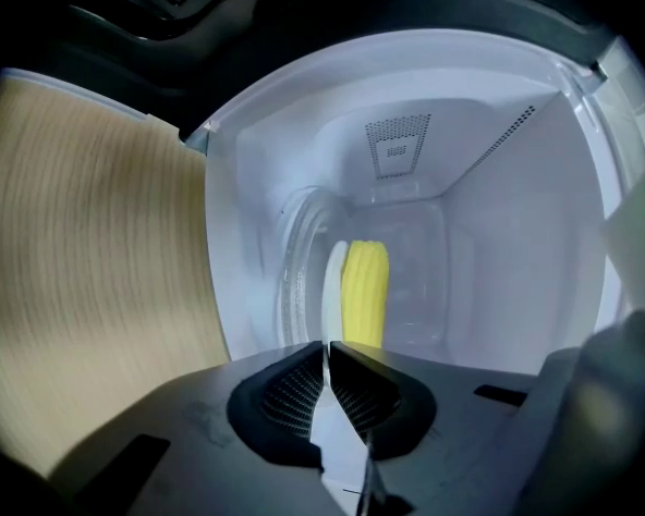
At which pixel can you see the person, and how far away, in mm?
There isn't a person in this view.
